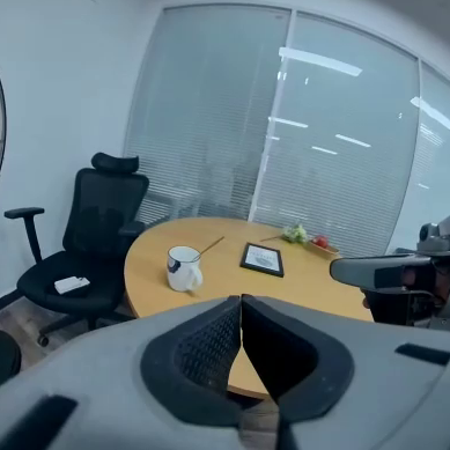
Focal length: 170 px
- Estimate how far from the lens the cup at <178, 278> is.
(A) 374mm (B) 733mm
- A
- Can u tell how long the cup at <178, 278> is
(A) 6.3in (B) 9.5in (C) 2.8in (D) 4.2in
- D
